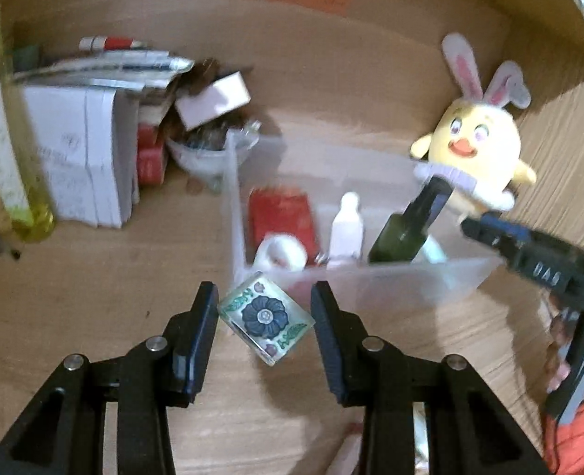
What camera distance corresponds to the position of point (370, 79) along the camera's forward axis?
13.81 inches

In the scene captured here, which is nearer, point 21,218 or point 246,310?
point 246,310

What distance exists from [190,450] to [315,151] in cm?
27.6

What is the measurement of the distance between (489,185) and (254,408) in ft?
1.25

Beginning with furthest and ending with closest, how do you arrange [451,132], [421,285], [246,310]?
[451,132] → [421,285] → [246,310]

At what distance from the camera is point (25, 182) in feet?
0.53

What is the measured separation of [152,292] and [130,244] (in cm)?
5.7

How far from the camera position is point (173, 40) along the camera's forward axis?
0.25 metres

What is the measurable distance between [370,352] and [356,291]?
0.12 meters

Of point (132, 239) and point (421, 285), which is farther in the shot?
point (132, 239)

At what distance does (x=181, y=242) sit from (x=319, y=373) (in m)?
0.16

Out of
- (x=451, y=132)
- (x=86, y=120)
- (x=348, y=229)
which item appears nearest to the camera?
(x=86, y=120)

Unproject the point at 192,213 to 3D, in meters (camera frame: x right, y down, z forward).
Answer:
(-0.100, -0.023, 0.276)

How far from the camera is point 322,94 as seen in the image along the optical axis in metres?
0.35

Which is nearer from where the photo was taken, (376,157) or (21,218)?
(21,218)

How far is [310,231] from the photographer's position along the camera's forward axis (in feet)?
0.87

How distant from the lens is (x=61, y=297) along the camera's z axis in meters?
0.17

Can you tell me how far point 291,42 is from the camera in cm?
29.2

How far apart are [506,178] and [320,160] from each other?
0.29 m

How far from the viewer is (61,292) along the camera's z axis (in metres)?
0.17

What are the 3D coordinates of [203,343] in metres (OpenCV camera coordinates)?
(-0.028, 0.034, 0.085)

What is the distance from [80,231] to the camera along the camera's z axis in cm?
21.9

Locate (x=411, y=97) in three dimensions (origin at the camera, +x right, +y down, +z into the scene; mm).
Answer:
(193, -214, 384)
